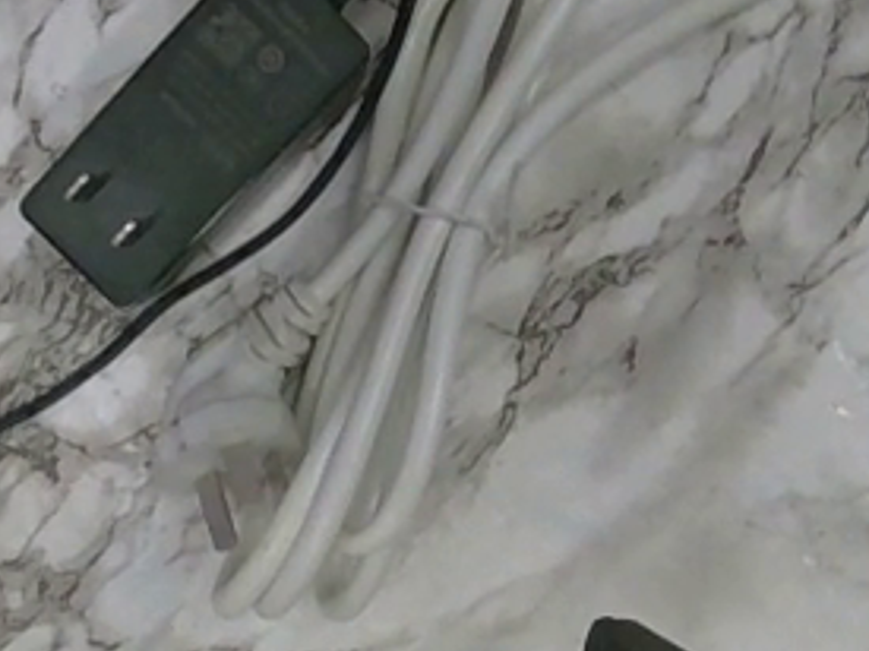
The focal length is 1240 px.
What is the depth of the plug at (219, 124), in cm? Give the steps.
True span ≈ 3.2 cm
Endpoints: (149, 61), (269, 169)
Span in pixels = √((269 - 149)² + (169 - 61)²) = 161 px
Depth = focal length · true span / span in pixels = 1240 · 3.2 / 161 = 24.6 cm
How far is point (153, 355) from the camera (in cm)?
30.5
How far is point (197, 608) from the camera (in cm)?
31.8
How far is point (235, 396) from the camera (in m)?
0.28
